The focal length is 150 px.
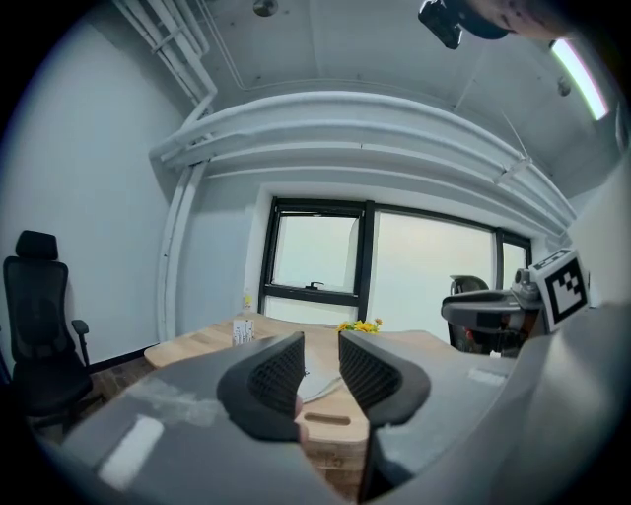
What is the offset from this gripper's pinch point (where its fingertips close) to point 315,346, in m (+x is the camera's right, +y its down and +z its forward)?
(-0.032, 0.394, 0.557)

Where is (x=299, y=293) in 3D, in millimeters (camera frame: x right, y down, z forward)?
(-182, 332, 1288)

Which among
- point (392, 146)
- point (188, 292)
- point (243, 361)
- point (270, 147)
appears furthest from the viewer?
point (188, 292)

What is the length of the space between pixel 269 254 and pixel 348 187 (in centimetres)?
90.2

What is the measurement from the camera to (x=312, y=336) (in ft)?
2.552

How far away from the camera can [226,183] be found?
1.191 m

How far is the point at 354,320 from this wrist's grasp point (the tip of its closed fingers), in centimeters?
127.8

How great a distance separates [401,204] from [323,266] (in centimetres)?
91.9

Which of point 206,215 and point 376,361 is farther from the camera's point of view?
point 206,215

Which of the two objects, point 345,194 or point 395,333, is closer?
point 395,333

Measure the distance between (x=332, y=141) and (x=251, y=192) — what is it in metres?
0.753

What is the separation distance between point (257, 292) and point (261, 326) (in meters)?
0.504

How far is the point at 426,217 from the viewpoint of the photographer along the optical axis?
123.5 centimetres

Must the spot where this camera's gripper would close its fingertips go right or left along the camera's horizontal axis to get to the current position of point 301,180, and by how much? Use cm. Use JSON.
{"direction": "left", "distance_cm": 15.3}

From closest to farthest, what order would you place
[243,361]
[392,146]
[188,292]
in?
[243,361] < [392,146] < [188,292]

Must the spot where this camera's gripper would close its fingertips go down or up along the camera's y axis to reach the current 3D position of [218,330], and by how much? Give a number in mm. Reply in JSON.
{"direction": "down", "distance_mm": 346}

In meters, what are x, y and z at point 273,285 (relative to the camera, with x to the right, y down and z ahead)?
(-0.426, 0.273, 1.325)

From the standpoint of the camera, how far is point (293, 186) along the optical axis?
1167 mm

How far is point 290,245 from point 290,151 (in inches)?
32.19

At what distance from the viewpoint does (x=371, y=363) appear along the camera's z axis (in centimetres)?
6.8

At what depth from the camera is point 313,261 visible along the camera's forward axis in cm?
135.5

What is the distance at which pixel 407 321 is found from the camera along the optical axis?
119.6 centimetres

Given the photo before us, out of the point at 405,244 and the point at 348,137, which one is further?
the point at 405,244

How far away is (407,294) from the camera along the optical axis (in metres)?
1.220

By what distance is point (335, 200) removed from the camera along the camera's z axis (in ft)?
4.343

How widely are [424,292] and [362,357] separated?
1.497 meters

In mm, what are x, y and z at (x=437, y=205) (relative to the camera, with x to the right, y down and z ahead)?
(1035, -446, 1075)
